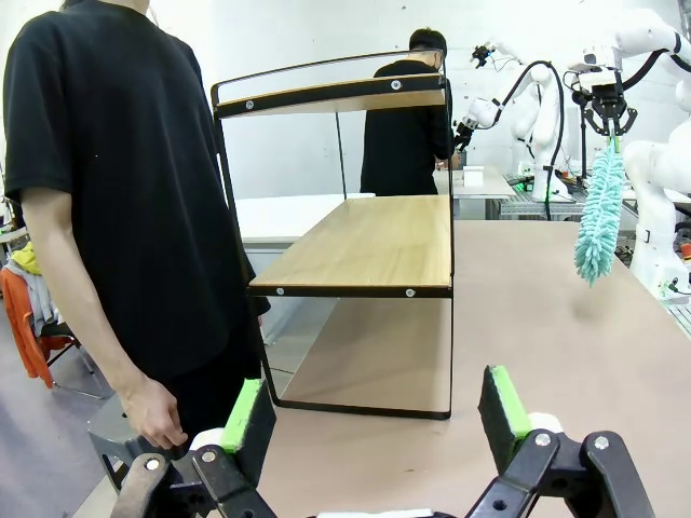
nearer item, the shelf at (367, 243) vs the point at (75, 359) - The shelf at (367, 243)
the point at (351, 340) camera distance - 57.6 centimetres
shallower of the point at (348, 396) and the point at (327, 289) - The point at (327, 289)
